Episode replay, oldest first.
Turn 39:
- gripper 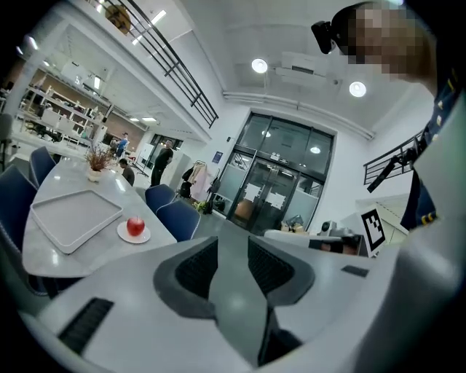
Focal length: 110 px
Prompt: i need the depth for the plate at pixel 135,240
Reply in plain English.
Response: 34 centimetres from the camera.

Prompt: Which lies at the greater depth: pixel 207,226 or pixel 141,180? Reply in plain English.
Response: Farther: pixel 141,180

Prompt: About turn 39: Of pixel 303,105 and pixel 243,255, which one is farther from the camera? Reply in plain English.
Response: Pixel 303,105, it's more distant.

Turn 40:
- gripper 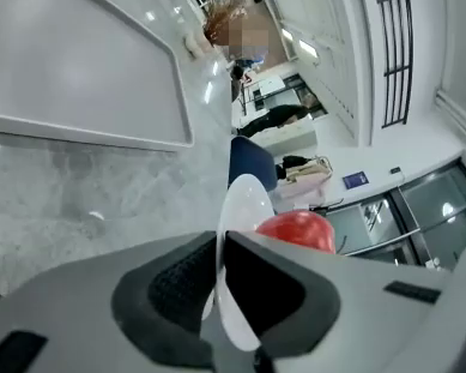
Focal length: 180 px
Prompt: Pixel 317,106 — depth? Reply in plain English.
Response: I'd estimate 495 centimetres.

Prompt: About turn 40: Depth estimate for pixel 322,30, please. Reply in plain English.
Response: About 278 centimetres.

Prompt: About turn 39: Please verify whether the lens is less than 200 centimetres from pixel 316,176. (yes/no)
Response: no

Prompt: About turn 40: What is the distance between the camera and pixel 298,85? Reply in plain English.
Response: Depth: 517 centimetres.

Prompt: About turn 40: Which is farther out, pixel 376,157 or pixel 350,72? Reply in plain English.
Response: Pixel 376,157 is further away.

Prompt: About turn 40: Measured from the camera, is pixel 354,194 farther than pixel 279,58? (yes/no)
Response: no

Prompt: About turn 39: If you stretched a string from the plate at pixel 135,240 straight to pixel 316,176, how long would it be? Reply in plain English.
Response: Roughly 429 centimetres.

